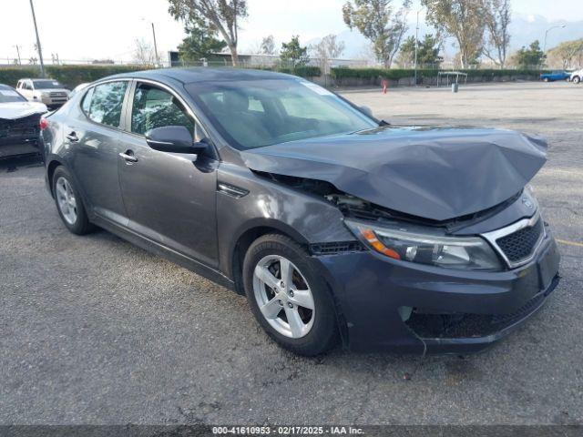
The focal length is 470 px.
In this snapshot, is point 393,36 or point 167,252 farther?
point 393,36

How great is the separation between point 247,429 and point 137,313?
147 centimetres

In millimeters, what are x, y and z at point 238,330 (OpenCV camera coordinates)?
(-349, 737, 3070)

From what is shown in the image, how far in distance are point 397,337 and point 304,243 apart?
0.66 metres

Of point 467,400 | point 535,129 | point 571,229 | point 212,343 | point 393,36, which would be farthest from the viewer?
point 393,36

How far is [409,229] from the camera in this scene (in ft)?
7.49

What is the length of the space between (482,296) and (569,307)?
4.43 ft

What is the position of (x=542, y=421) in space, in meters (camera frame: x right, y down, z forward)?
(1.17, 0.95, 2.18)

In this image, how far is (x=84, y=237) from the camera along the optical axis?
16.0ft

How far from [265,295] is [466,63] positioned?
8124 cm

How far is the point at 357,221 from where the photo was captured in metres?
2.34

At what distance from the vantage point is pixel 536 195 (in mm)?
5863

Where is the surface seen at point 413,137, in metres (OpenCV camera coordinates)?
(0.77, -0.51, 2.98)

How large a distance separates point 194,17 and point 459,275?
49846 millimetres

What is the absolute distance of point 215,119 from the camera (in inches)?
126

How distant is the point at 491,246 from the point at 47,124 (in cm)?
465

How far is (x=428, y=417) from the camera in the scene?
2.25 meters

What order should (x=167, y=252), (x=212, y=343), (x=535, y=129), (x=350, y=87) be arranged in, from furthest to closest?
(x=350, y=87) → (x=535, y=129) → (x=167, y=252) → (x=212, y=343)

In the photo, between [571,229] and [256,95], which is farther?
[571,229]

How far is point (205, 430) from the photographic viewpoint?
2.23 meters

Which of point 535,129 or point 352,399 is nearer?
point 352,399

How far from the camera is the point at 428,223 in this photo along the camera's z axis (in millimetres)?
2295

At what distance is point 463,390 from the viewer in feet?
7.96
